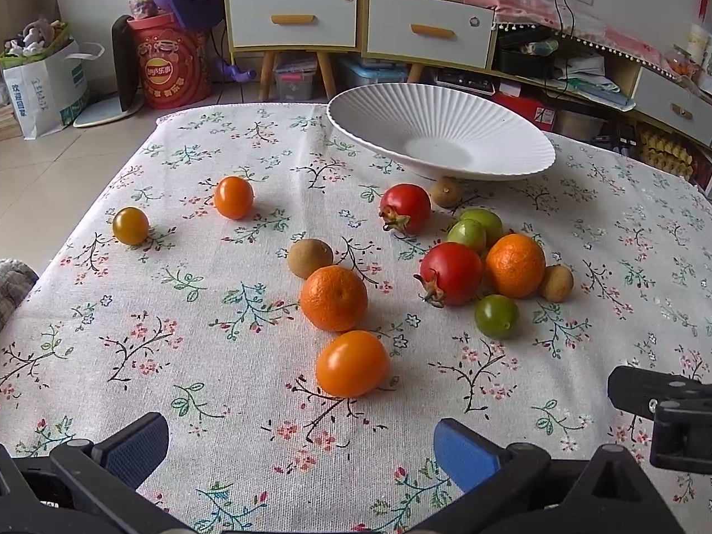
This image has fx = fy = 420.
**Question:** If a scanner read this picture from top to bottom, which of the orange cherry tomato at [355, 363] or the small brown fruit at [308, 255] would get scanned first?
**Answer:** the small brown fruit

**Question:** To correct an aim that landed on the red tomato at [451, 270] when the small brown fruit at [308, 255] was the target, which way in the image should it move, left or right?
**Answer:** left

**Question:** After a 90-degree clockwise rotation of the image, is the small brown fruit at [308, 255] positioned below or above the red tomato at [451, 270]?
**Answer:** above

